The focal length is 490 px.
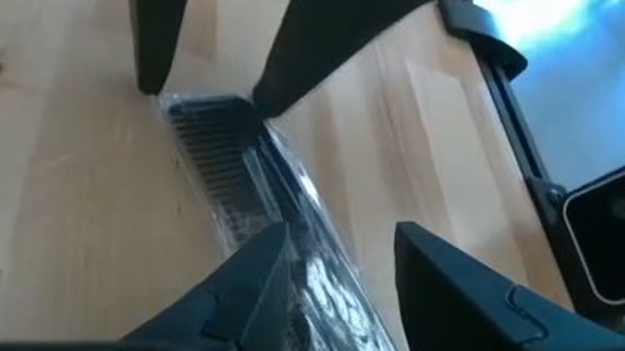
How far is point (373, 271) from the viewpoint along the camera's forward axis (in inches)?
5.57

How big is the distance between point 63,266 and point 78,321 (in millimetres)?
12

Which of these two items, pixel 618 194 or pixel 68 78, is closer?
pixel 68 78

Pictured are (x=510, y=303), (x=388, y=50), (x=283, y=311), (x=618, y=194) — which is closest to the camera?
(x=510, y=303)

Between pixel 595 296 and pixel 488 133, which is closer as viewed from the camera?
pixel 595 296

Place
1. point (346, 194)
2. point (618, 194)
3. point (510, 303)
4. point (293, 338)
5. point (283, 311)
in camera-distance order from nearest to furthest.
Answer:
point (510, 303) → point (283, 311) → point (293, 338) → point (346, 194) → point (618, 194)

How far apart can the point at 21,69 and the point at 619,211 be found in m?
0.194

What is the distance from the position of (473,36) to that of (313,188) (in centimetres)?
15.2

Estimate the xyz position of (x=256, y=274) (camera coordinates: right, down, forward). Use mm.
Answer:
(-9, 16, 78)

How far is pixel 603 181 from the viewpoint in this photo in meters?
0.182

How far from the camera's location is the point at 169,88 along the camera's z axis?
136 millimetres

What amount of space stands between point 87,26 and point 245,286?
0.322 feet

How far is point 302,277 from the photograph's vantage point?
12.7 cm

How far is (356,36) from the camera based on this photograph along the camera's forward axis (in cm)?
12.3

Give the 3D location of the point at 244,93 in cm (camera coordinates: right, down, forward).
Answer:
(-2.1, -2.6, 15.0)

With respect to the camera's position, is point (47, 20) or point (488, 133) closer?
point (47, 20)

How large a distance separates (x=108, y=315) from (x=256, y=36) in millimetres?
104

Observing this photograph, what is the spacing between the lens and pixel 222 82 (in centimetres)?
14.8

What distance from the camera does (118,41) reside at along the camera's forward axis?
0.135m

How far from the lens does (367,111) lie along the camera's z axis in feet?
0.582

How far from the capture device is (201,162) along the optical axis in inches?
5.08

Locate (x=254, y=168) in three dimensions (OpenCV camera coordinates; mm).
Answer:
(-16, -2, 137)

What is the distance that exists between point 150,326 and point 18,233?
2.14 inches
